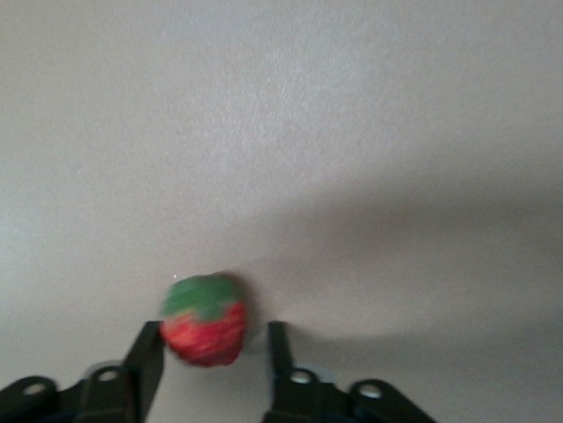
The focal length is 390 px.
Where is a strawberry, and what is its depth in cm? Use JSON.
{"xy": [204, 311], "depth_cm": 14.3}
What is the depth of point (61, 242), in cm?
18.9
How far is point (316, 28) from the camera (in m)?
0.143
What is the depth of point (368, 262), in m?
0.146
